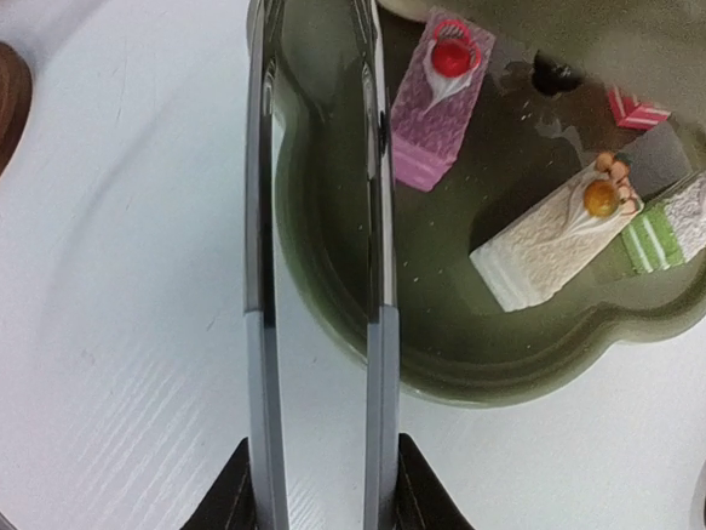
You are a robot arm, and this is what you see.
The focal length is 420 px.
1. If you numbered the red cherry at pixel [449, 57] and the green slice at pixel [677, 218] from left to right, which would get number 1: the green slice at pixel [677, 218] or the red cherry at pixel [449, 57]?
The red cherry.
2. Measuring in pixels up from the bottom edge of the photo, is the green slice at pixel [677, 218] at a lesser height than the red cherry at pixel [449, 57]?
Yes.
3. Which side of centre would the white slice at pixel [562, 237] appear on in a copy of this photo wrongly mirrored left-to-right twice, right or left?
Right.
4. Compared with the red cherry at pixel [449, 57], which side edge of the frame is the white slice at pixel [562, 237] farther from, left or right?
Left.
5. Sweeping a ruler's edge bottom-to-top across the picture, which object does it meet first, the green slice at pixel [677, 218] or the red cherry at pixel [449, 57]?
The green slice.
